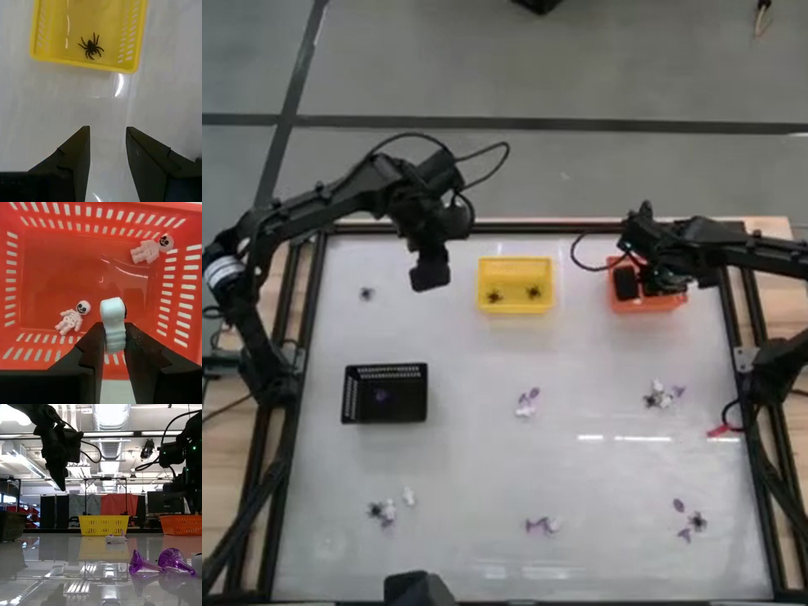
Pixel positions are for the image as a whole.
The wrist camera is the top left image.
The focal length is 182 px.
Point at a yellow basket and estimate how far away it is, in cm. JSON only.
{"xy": [46, 33], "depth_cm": 21.2}
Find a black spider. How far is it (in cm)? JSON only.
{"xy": [91, 46], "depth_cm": 23.7}
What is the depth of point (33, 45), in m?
0.181
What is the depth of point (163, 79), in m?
0.258
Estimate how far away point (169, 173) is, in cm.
5.9
